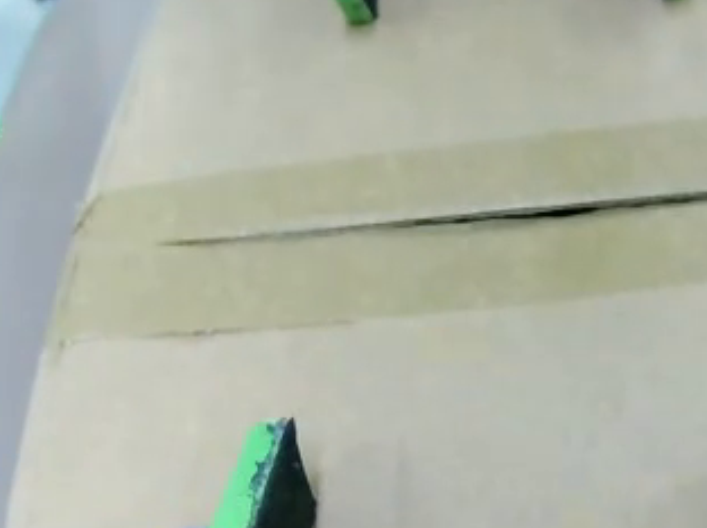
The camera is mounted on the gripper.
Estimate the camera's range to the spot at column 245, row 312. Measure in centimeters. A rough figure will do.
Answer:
The camera sees the spot at column 245, row 312 at a depth of 18 cm.
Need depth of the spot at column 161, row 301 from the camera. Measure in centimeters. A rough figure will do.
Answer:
The depth at the spot at column 161, row 301 is 18 cm.
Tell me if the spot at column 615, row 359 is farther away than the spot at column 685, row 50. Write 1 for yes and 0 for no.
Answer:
0
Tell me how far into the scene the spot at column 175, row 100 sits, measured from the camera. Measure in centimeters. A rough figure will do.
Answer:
Seen from the camera, the spot at column 175, row 100 lies at a depth of 22 cm.
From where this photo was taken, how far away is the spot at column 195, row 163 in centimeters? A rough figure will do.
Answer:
The distance from the camera to the spot at column 195, row 163 is 20 cm.
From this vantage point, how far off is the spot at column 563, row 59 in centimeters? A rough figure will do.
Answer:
Looking through the camera, the spot at column 563, row 59 is about 20 cm away.
